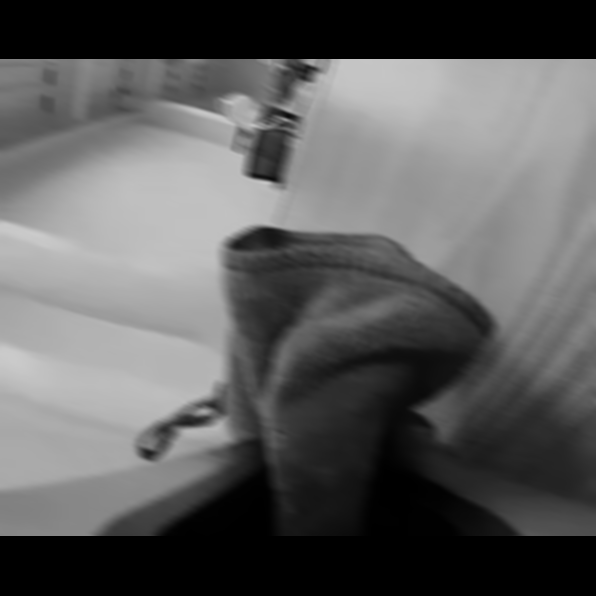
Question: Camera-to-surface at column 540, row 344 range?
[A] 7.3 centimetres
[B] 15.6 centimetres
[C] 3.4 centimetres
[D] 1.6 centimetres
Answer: A

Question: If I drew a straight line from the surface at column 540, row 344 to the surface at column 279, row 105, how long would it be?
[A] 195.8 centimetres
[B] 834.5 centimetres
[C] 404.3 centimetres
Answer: A

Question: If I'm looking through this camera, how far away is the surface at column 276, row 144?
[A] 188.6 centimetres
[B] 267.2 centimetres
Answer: A

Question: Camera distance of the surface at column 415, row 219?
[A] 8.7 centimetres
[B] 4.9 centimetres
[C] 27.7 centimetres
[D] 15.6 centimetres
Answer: D

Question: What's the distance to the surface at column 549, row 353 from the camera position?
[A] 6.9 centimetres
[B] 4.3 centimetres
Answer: A

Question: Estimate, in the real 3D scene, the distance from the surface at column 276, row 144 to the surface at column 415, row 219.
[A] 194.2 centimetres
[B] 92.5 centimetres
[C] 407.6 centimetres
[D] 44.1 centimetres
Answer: A

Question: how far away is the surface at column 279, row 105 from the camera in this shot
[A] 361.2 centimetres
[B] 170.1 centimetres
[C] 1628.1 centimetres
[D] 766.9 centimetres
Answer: B

